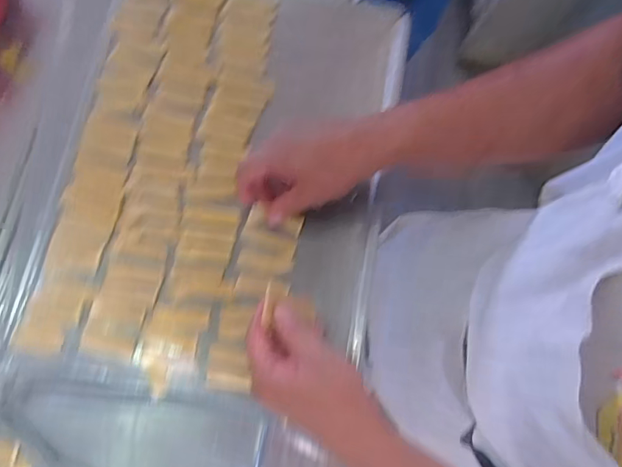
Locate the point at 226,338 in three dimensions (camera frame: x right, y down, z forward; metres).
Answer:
(-0.082, 0.099, 0.392)

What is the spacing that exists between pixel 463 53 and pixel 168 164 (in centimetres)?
129.0

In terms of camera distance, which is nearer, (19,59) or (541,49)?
(19,59)

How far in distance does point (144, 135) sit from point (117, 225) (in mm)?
103

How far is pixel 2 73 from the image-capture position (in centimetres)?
48.2

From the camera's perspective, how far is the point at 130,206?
417mm

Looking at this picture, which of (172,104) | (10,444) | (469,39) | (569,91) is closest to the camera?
(10,444)

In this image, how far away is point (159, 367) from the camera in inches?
14.85

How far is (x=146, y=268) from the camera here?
0.403 m

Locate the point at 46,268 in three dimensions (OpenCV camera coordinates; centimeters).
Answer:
(-25.7, 3.4, 38.5)

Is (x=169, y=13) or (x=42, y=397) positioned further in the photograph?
(x=169, y=13)

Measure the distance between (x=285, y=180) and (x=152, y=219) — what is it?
0.137 m

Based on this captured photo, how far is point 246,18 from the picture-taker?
509 mm

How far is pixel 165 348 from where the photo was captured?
0.382 metres

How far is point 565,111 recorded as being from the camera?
66.75 inches

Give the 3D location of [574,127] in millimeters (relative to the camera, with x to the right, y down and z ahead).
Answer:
(895, -361, 1714)

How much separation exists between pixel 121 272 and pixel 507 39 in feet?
4.616

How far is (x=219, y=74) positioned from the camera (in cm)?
48.6

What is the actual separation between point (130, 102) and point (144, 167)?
3.10 inches

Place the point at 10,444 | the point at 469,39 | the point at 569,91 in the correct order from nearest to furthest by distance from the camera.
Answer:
1. the point at 10,444
2. the point at 469,39
3. the point at 569,91

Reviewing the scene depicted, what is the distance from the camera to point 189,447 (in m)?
0.388

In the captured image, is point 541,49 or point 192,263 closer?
point 192,263

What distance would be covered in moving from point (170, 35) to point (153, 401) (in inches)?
15.30
